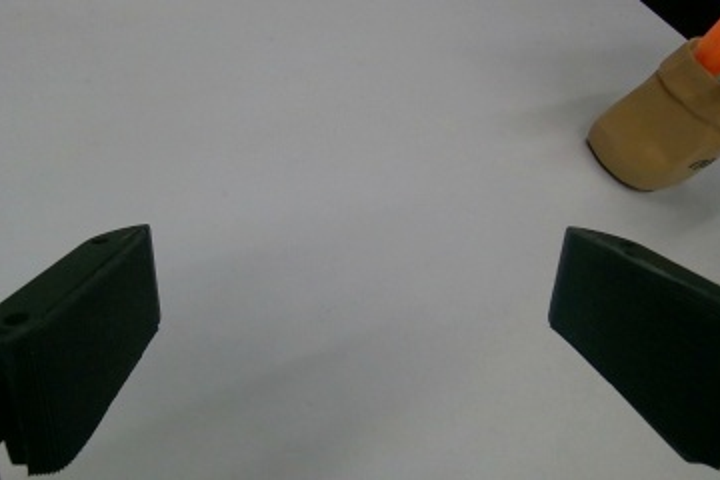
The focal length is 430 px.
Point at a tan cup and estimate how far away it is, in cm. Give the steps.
Location: (671, 125)
Endpoints: (638, 88), (701, 166)
Apparent size = sqrt((701 - 638)^2 + (166 - 88)^2) = 100 px
Actual size ≈ 6.3 cm
Distance = focal length * actual size / apparent size = 430 * 6.3 / 100 = 27.1 cm
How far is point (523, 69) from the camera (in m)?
0.354
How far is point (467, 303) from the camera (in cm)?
21.7
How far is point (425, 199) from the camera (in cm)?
24.8
